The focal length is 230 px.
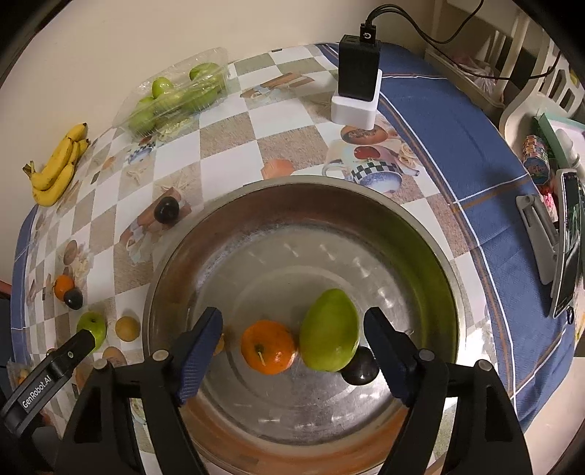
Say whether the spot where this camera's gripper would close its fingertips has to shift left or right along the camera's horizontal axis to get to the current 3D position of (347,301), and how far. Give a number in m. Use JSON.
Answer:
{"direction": "right", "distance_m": 0.034}

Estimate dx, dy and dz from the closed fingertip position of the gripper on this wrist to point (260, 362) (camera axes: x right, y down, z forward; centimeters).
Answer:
(-2.1, 3.4, -0.1)

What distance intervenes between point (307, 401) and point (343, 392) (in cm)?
2.8

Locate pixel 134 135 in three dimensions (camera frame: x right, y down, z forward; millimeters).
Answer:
(-267, -197, 272)

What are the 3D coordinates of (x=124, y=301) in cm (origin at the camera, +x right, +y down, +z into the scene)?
(-17.6, 5.3, 18.4)

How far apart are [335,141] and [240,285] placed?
16.7 centimetres

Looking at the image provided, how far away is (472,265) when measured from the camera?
0.497ft

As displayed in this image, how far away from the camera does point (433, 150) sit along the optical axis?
193 mm

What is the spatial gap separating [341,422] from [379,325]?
0.109m

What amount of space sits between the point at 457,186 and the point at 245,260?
221mm

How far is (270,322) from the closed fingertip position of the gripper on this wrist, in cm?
2.4

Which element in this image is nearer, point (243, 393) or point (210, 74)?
point (243, 393)

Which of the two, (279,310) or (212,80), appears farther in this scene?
(212,80)

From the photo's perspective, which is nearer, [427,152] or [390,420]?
[390,420]

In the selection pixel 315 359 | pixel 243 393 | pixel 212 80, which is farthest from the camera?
pixel 212 80

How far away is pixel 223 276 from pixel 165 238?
80 millimetres

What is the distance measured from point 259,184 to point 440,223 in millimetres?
160

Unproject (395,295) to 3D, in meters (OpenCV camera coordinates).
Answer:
(0.080, 0.034, 0.156)

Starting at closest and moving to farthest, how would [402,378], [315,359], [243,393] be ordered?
[402,378]
[315,359]
[243,393]

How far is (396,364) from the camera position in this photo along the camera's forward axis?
6.8cm

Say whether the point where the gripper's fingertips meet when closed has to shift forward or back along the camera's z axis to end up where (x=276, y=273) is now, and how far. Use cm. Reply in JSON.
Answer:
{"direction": "forward", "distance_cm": 4.5}

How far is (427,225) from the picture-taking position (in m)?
0.168

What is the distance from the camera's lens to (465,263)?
0.153 meters

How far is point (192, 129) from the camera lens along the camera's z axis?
0.244 meters

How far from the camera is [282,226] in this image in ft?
0.591

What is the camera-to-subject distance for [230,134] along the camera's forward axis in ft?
0.751

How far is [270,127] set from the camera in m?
0.224
